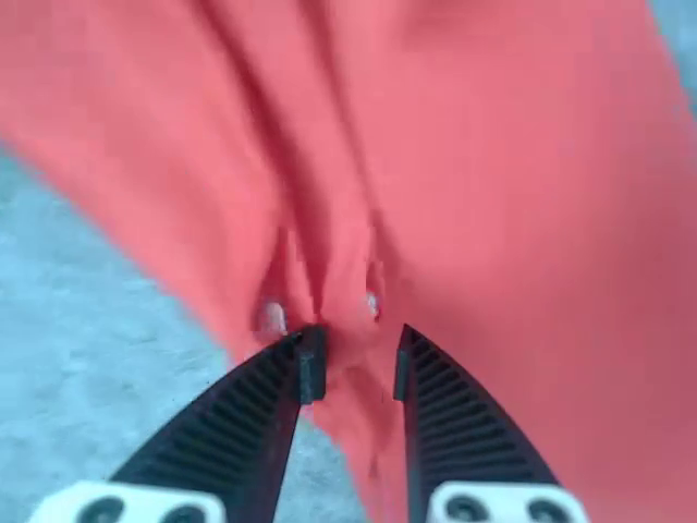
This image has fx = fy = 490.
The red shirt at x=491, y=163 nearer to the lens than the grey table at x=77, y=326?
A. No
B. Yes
B
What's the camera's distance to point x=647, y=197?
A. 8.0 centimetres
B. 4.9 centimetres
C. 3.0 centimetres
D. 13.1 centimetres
D
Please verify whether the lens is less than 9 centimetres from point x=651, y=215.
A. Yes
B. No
B
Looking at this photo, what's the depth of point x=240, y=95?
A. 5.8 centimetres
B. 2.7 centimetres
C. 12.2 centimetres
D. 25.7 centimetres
C
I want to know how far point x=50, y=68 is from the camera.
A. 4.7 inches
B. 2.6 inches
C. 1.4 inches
A
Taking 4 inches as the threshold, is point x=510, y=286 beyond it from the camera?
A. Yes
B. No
A
